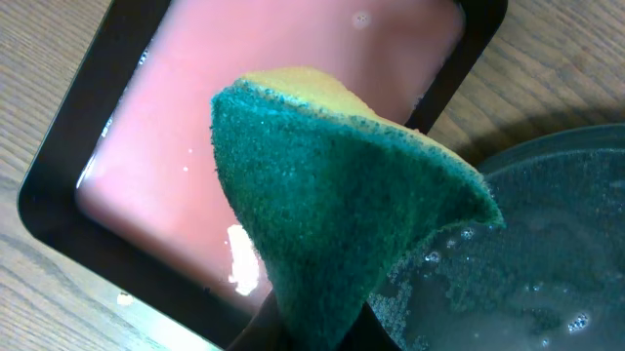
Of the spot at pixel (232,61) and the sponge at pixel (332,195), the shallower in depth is the sponge at pixel (332,195).
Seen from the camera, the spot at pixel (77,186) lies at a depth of 22 cm.
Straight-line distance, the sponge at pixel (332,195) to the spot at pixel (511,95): 21 cm.
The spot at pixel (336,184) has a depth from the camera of 6 cm.
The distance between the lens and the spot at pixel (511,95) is 21 cm.
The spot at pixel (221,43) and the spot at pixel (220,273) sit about 16 cm from each other.
